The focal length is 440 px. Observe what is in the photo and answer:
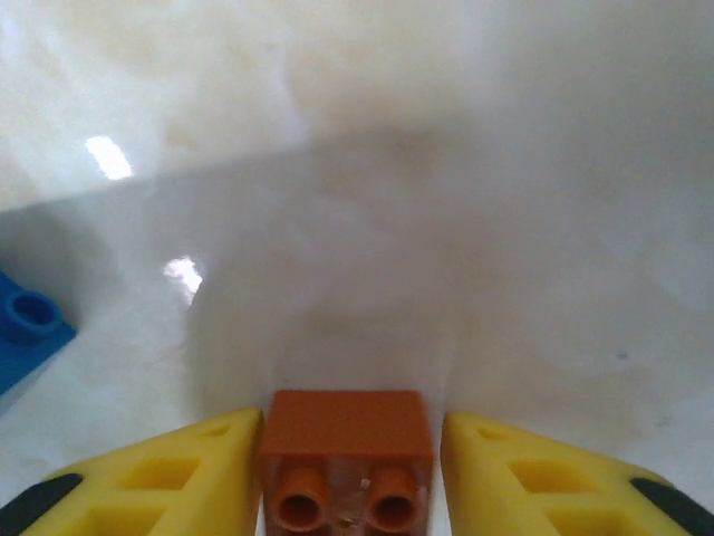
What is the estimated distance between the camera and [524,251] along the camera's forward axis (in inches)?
3.32

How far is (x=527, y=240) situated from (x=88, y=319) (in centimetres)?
8.9

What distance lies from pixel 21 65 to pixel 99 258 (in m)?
0.04

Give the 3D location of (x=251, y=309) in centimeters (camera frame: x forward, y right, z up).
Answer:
(8.8, -2.0, -0.8)

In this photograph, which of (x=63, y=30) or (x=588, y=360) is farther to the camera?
(x=588, y=360)

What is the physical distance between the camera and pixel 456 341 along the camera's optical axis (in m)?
0.09

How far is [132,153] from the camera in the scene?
78 mm

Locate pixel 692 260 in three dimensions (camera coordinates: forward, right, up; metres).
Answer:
(0.085, 0.067, 0.002)

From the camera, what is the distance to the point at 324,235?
8.3cm

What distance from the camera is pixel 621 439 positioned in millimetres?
99

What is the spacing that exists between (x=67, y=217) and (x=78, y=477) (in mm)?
46

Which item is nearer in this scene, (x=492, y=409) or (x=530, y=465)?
(x=530, y=465)

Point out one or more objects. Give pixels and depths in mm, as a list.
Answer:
- tabletop (480, 223): 83 mm

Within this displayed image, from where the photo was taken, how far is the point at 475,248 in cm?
8.4

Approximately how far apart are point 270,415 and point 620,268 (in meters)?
0.07

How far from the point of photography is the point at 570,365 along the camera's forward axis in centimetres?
9.3

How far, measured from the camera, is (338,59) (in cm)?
7.3
